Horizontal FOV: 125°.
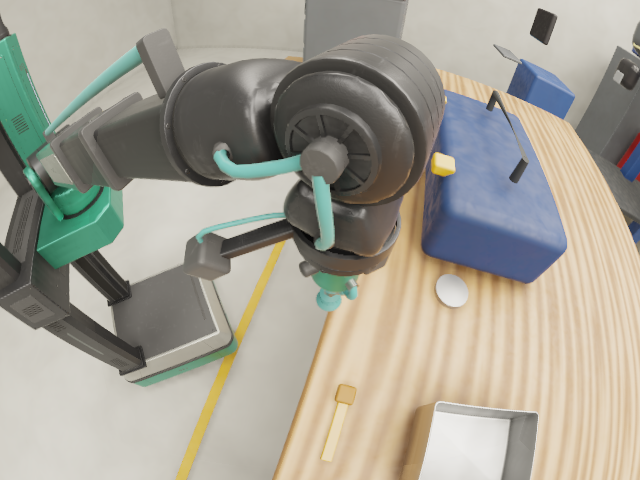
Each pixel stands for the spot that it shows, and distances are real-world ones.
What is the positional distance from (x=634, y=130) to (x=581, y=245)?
133.87 inches

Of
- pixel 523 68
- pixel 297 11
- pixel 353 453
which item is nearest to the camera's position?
pixel 353 453

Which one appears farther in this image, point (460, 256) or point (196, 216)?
point (196, 216)

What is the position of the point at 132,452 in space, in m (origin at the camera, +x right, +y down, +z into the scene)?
(-0.886, 1.004, 0.931)

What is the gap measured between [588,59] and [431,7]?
93.44 inches

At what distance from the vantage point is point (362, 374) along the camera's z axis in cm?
49.0

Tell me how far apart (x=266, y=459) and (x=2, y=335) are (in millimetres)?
1988

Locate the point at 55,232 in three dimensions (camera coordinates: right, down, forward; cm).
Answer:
(-64.9, -1.8, 51.6)

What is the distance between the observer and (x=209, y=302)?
1.194m

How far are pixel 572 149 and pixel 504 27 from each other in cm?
287.9

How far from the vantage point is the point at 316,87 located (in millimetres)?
90

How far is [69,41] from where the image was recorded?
6.789 ft

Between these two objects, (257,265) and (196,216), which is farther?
(196,216)

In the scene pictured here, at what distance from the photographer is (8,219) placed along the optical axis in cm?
166.7

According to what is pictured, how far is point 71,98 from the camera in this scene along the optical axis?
8.230ft

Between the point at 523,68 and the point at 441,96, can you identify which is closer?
the point at 441,96

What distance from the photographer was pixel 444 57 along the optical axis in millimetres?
3236

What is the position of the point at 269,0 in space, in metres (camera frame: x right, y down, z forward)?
(-0.723, -3.429, 3.193)

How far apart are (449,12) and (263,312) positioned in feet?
13.177

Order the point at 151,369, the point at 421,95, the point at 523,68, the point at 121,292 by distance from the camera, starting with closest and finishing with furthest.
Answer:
1. the point at 421,95
2. the point at 151,369
3. the point at 121,292
4. the point at 523,68

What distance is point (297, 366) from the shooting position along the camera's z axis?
1289 millimetres

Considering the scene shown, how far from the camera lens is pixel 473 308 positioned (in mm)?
576

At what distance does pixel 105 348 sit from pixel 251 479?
0.814m
